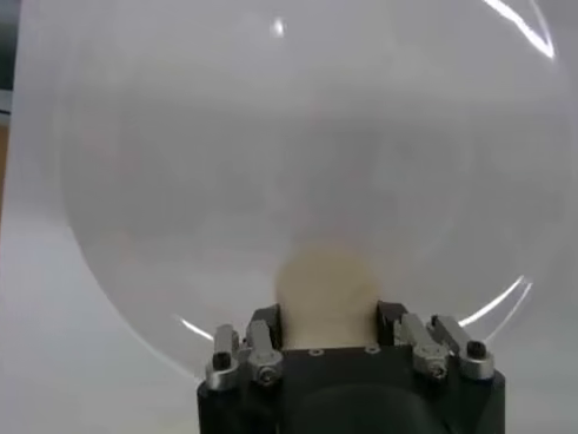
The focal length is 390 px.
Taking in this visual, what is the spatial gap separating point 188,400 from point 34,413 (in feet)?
0.315

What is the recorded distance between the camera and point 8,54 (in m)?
0.744

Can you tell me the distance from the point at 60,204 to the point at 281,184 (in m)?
0.138

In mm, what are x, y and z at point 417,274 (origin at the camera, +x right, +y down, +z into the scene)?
(85, 38, 251)

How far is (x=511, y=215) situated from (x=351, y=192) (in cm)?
10.5

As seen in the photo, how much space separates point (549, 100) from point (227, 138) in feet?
0.681

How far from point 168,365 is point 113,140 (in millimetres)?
143

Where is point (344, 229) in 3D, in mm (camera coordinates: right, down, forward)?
(36, 8, 252)

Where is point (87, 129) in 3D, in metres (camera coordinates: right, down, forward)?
(-0.122, -0.053, 0.243)

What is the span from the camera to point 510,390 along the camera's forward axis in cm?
25.7

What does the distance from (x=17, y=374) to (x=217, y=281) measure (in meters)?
0.136

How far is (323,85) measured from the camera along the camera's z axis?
9.79 inches

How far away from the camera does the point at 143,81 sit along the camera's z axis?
242mm

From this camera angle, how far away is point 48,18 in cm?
24.9

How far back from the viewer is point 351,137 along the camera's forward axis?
9.85 inches

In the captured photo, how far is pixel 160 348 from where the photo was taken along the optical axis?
244 millimetres

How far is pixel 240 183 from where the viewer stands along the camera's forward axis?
248 millimetres

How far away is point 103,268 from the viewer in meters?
0.246
